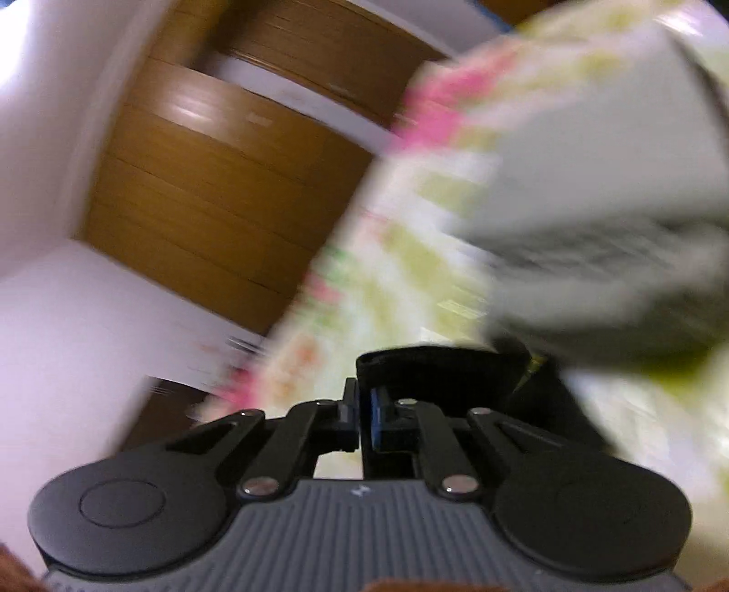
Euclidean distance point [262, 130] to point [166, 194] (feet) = 3
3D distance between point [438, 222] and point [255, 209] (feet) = 7
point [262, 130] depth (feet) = 6
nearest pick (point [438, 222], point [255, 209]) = point [438, 222]
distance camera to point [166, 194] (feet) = 7
